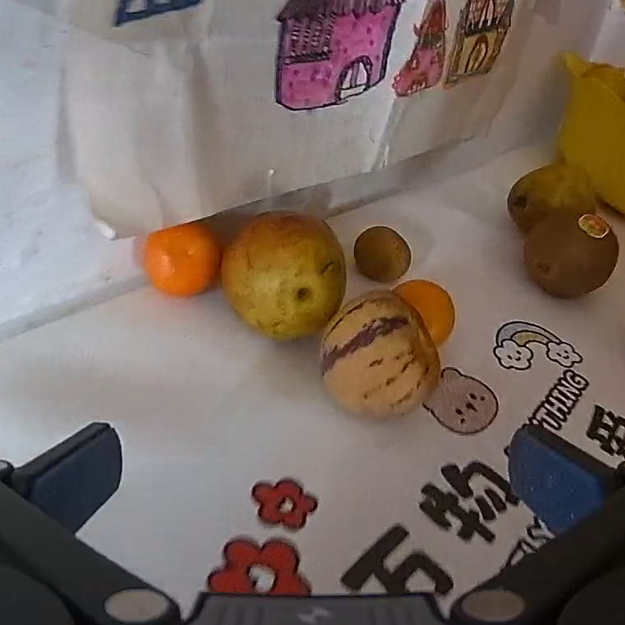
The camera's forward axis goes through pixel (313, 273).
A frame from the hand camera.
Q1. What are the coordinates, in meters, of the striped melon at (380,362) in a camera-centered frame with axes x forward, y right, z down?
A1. (0.209, 0.023, 0.028)

